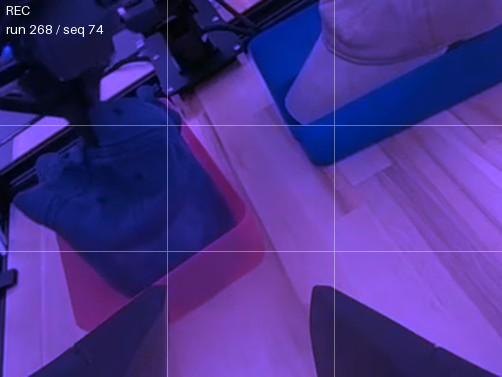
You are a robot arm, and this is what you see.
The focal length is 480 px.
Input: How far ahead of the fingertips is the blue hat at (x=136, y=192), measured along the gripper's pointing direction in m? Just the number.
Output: 0.334
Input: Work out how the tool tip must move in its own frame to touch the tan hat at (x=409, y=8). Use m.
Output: right: 0.162, up: 0.085, forward: 0.330
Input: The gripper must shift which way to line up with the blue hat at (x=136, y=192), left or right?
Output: left
